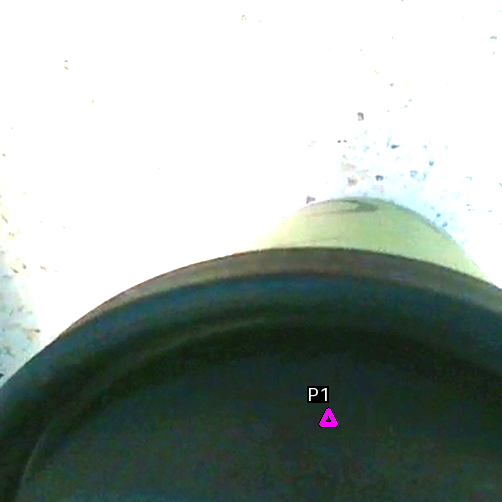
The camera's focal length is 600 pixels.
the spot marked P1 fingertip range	45 mm.
